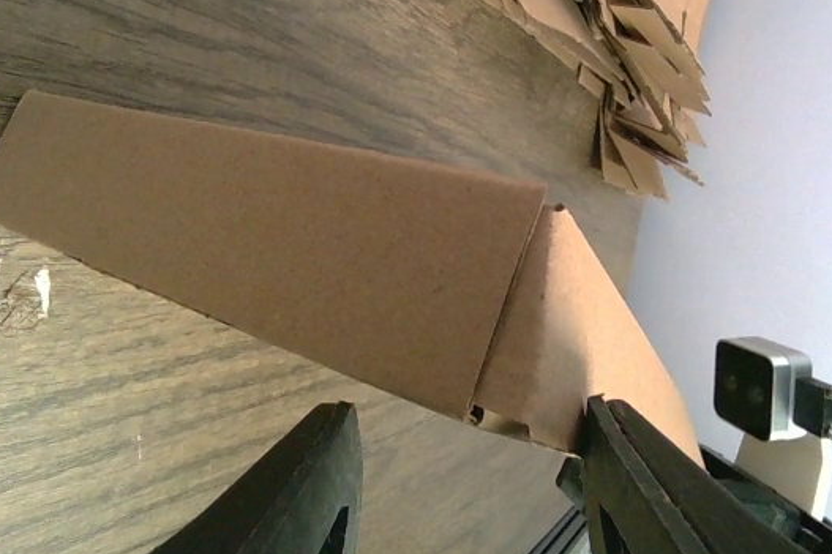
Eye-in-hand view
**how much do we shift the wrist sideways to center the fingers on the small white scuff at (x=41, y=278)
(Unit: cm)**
left: 10.7 centimetres

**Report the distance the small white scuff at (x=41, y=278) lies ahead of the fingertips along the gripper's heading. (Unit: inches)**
2.3 inches

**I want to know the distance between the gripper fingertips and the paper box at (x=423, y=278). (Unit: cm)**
2.8 centimetres

